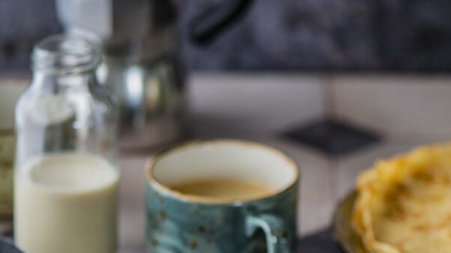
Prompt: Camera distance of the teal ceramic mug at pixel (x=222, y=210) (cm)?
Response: ~75.7 cm

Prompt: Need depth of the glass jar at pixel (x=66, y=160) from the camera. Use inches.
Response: ~31.3 in

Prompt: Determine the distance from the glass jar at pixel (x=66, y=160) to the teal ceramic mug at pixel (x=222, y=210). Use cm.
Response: ~10.4 cm

